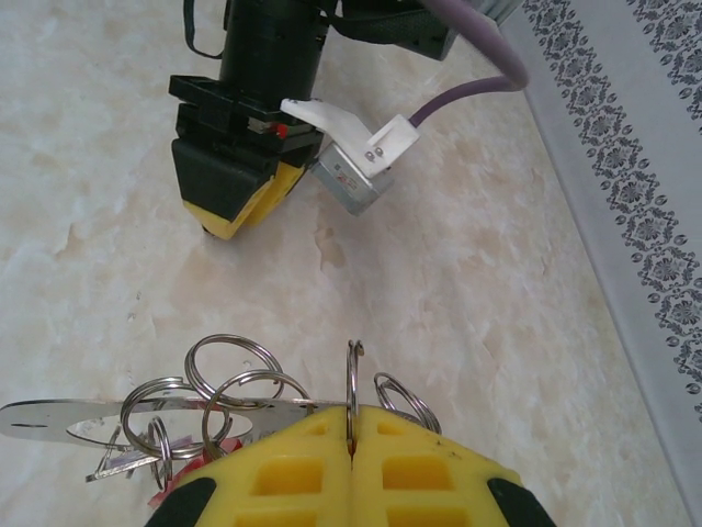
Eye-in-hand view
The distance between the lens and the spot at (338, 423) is 3 in.
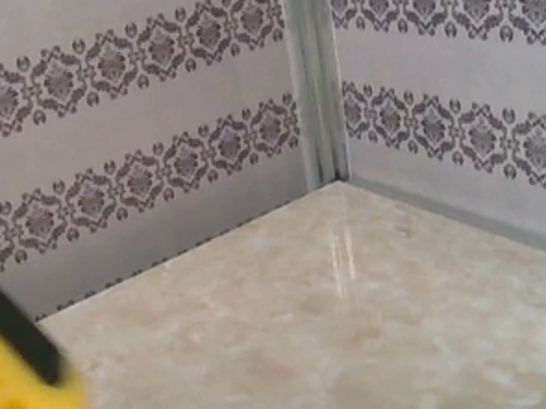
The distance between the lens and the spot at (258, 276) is 28 in.
